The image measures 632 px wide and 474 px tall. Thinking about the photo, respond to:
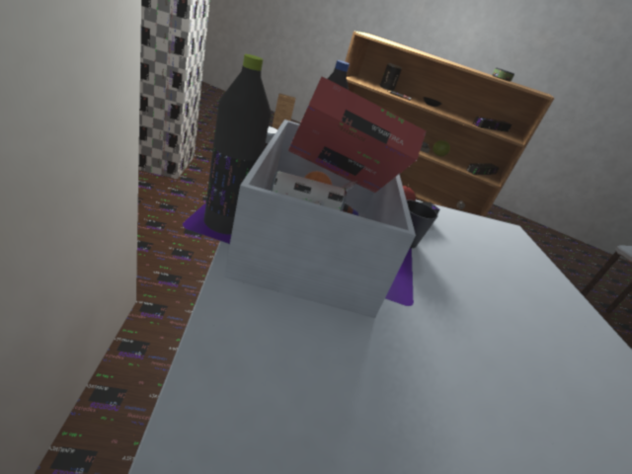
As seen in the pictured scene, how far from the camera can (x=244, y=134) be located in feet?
2.008

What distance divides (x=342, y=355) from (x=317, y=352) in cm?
3.7

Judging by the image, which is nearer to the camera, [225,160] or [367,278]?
[367,278]

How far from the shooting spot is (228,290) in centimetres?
58.9

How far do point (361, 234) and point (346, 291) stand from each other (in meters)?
0.110

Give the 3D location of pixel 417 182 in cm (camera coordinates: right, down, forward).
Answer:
(54.5, -29.5, 201.3)

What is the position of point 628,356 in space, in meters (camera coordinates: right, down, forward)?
(0.612, 0.235, 0.731)

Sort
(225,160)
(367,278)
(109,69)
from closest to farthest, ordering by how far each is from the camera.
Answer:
(367,278) → (225,160) → (109,69)

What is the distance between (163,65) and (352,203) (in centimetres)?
146.0

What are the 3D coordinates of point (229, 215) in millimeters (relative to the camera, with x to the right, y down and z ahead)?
(-160, -39, 692)

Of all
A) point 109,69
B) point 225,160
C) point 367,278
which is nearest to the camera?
point 367,278

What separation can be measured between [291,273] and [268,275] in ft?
0.129

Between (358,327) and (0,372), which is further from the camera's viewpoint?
(0,372)

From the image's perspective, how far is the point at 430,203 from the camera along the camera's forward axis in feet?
3.287

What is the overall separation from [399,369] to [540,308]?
0.434 meters

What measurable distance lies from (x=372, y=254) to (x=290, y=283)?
0.143 meters

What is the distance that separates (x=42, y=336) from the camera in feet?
2.500

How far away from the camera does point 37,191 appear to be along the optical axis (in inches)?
25.02

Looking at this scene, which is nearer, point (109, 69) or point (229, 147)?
point (229, 147)

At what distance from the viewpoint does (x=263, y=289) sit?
24.12 inches

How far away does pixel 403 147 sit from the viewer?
61.2 cm

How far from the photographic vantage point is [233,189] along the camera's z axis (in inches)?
26.11

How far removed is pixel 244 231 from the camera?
0.563 meters
